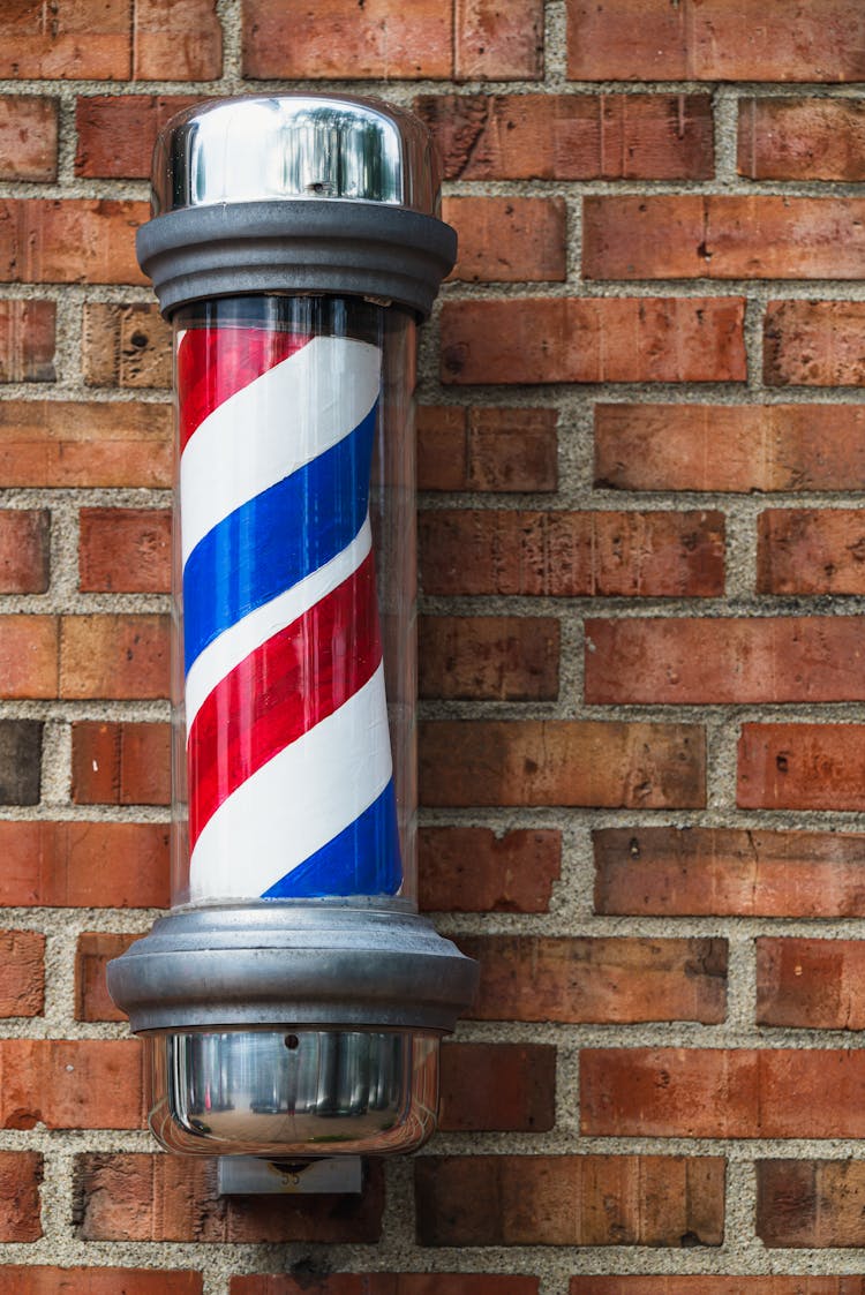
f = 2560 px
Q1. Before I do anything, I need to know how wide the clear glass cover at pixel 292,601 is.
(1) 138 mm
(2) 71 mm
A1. (1) 138 mm

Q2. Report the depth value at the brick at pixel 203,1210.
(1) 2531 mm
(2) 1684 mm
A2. (2) 1684 mm

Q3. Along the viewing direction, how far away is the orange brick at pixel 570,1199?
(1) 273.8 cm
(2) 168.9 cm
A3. (2) 168.9 cm

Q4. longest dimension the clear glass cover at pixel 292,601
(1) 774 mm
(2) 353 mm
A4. (2) 353 mm

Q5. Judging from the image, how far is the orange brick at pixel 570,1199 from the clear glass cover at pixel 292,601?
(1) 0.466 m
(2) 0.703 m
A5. (1) 0.466 m

